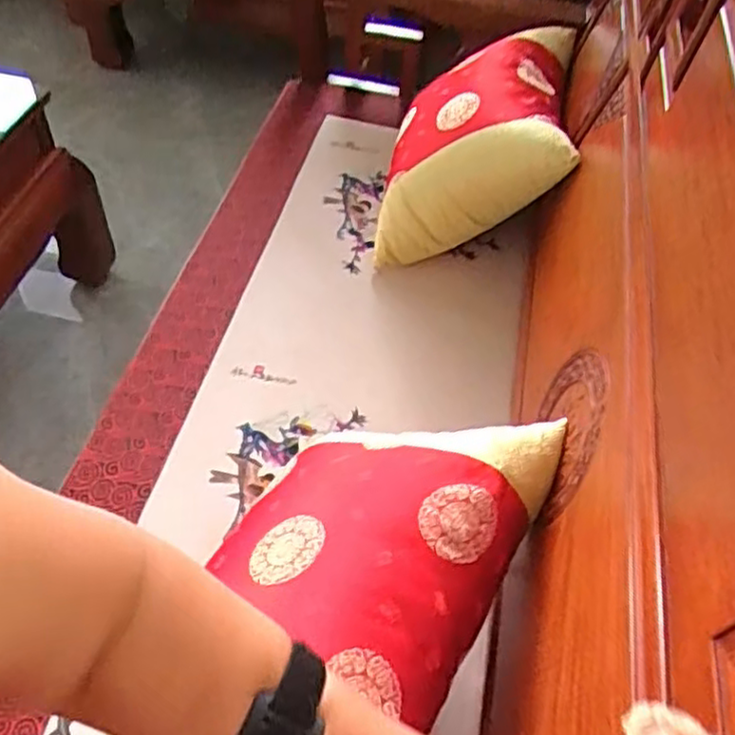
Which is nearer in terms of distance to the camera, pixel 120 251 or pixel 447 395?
pixel 447 395

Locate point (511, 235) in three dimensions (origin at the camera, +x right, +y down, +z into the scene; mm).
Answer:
(253, -231, 1272)

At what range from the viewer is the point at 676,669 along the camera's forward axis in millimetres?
441

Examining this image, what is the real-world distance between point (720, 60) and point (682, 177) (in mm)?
110

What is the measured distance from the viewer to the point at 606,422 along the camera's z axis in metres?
0.69

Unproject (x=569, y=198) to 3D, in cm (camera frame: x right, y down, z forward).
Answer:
(30.7, -25.7, 110.1)

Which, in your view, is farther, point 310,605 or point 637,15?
point 637,15

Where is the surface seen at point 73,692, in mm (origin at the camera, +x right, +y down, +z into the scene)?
(-126, 140, 311)

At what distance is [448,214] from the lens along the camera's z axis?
3.986 ft

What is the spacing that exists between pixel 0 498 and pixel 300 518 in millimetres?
462

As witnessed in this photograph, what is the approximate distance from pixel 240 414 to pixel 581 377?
0.50 meters

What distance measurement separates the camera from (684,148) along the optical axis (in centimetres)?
73.0

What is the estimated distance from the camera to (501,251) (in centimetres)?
128.4

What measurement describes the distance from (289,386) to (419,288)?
31.0cm

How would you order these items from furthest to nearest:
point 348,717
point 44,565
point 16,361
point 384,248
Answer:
point 16,361
point 384,248
point 348,717
point 44,565

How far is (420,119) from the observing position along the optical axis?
1.27 metres

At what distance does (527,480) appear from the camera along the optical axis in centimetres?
73.7

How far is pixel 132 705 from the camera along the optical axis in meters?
0.31

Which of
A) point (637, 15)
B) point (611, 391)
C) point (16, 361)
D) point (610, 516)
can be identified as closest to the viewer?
point (610, 516)

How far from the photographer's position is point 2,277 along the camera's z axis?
1.39 metres

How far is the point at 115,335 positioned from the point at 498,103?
1.00m

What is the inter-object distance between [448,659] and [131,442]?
1.808 ft

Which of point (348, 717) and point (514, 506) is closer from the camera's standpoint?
point (348, 717)
